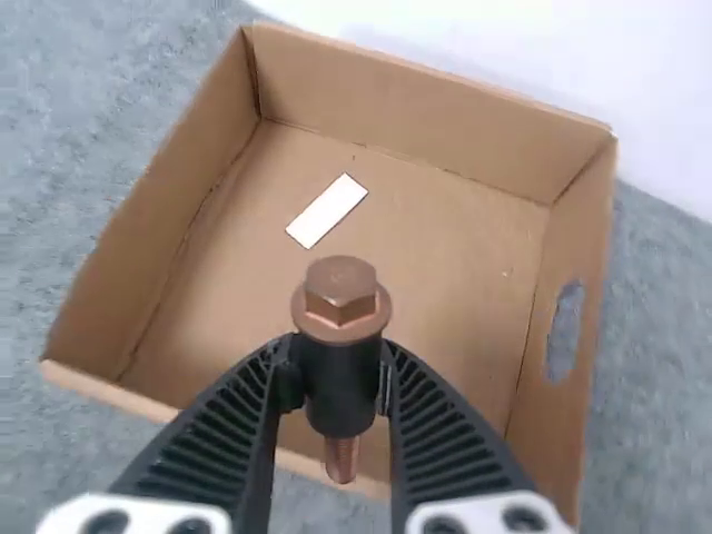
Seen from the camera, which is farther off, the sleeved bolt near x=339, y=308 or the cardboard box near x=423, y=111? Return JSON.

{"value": "cardboard box"}

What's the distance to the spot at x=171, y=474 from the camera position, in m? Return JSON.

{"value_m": 0.083}

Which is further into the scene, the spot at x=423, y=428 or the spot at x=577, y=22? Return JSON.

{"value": "spot at x=577, y=22"}

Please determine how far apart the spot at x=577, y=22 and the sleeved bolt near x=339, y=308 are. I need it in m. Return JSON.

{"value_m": 0.232}

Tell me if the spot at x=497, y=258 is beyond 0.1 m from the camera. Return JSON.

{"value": true}

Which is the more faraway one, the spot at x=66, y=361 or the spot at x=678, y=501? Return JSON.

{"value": "spot at x=678, y=501"}

